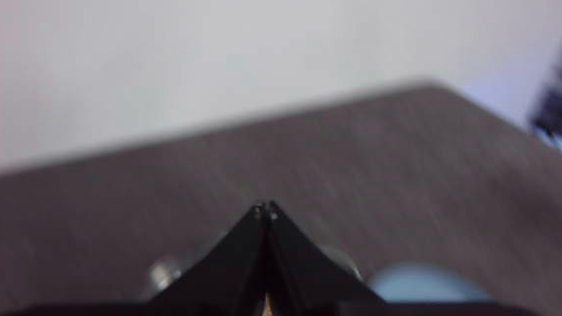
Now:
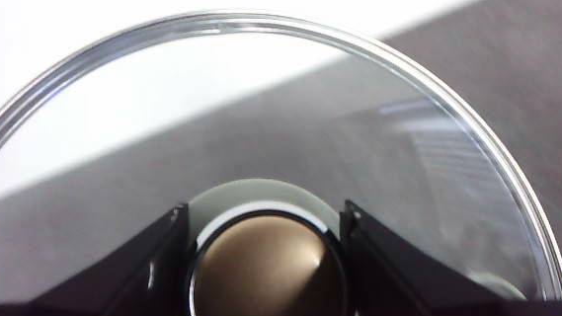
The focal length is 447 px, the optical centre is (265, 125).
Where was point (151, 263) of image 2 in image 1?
on the gripper
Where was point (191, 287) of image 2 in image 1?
moved
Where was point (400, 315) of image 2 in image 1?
on the gripper
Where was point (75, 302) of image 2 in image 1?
on the gripper
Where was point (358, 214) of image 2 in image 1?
on the gripper
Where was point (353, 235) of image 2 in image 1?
on the gripper
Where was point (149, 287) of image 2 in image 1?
on the gripper
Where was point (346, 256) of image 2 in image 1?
on the gripper
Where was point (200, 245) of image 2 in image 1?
moved
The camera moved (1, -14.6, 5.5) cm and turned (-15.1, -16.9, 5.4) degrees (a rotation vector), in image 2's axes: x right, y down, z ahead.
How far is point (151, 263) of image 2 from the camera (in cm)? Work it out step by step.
In image 1: it moves with the camera, so can't triangulate
Depth by eye ≈ 9.4 cm
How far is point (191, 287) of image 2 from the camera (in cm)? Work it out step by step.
In image 1: it moved, so can't triangulate
Depth by eye ≈ 10.5 cm
